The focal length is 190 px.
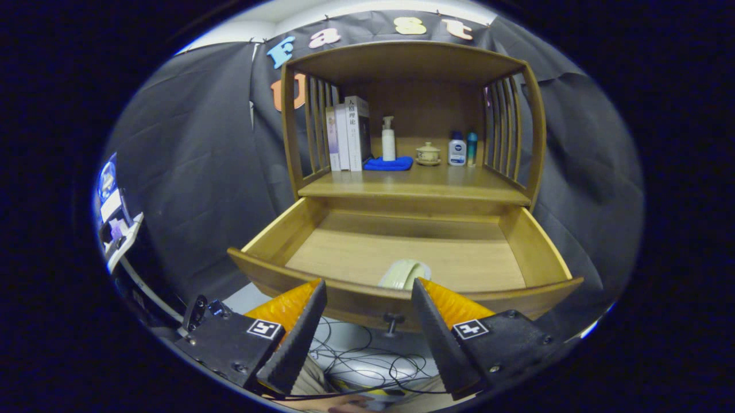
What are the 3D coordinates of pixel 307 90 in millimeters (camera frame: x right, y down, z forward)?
(-186, -386, 394)

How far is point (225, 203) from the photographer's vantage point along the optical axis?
0.818 meters

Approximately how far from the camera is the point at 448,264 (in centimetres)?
33.0

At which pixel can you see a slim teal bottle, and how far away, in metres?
(471, 148), 0.552 metres

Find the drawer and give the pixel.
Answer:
(275, 232)

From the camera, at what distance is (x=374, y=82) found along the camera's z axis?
0.514 m

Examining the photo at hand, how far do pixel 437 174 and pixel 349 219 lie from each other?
292mm

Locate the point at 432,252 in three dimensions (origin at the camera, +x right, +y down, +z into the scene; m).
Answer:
(0.128, 0.105, 0.371)

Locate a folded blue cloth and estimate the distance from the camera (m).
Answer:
(389, 164), 0.550 m

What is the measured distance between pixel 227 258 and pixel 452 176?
49.85 inches

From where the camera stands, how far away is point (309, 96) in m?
0.410

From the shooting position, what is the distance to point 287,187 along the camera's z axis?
1.115 m

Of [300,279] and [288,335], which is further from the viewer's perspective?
[300,279]

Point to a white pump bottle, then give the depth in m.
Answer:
(389, 139), 0.589 m

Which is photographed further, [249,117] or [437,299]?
[249,117]

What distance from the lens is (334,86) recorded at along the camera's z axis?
1.635ft

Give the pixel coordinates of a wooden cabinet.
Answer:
(410, 63)

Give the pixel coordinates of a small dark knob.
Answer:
[391,321]

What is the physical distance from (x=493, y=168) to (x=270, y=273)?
0.655 metres

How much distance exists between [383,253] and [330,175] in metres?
0.312

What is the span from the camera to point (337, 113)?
0.482 m

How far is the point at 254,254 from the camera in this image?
26.2cm

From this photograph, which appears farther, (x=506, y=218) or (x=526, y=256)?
(x=506, y=218)
